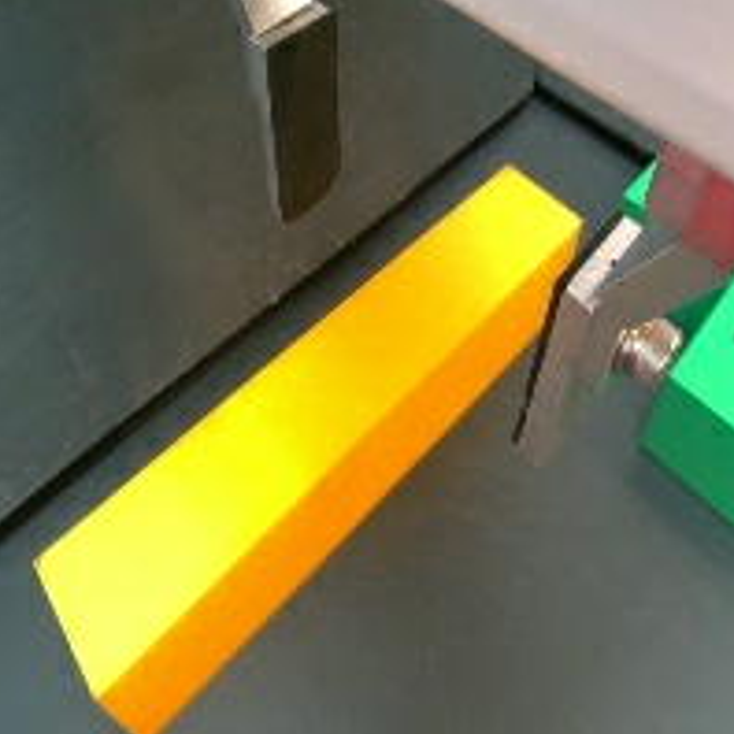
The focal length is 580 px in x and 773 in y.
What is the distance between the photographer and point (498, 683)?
0.561ft

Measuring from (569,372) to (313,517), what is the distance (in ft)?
0.280

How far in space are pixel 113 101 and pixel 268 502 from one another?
128mm

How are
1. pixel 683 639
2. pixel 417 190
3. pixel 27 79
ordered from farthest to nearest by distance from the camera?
pixel 417 190, pixel 27 79, pixel 683 639

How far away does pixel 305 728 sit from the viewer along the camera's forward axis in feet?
0.543

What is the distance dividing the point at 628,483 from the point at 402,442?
0.275 ft

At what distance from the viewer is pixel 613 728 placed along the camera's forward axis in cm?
16.4

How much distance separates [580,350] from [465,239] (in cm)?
10.7

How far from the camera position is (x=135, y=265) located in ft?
0.704

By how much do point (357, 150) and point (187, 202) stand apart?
0.260 ft

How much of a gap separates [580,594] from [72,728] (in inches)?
6.27

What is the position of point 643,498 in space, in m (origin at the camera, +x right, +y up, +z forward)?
(0.098, -0.035, 0.203)

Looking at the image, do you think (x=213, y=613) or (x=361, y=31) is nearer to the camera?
(x=213, y=613)

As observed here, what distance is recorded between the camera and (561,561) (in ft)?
0.626

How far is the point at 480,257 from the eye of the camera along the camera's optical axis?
0.695 feet

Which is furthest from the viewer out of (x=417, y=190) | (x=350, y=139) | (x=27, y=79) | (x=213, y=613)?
(x=417, y=190)

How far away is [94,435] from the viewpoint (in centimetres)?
20.6

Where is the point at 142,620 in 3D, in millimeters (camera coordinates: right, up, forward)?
(-57, -48, 145)

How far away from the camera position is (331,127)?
6.04 inches

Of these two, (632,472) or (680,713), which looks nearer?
(680,713)

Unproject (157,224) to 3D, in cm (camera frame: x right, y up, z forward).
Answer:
(-7.8, 4.0, 21.9)

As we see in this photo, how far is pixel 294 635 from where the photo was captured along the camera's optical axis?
0.589ft

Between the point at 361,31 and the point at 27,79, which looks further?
the point at 361,31
